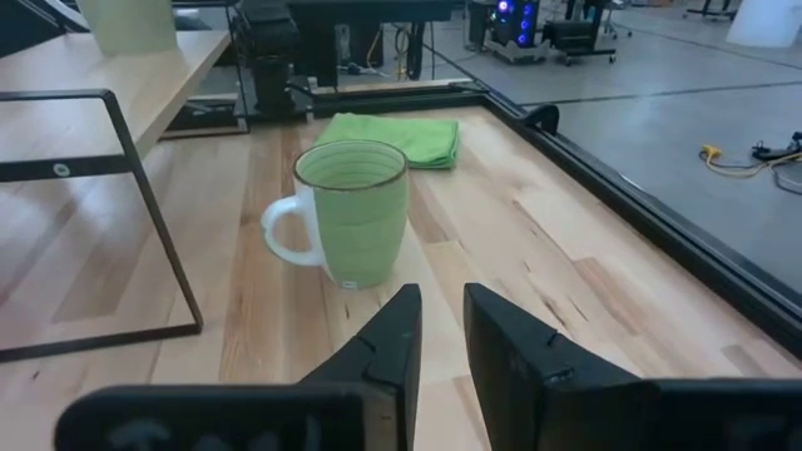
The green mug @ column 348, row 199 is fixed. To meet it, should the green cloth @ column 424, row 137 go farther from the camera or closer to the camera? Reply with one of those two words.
Closer
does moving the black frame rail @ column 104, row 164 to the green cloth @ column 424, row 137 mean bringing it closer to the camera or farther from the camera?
Farther
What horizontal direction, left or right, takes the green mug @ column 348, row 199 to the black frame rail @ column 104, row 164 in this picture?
Left
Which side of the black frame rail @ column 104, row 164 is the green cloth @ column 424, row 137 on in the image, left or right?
Right
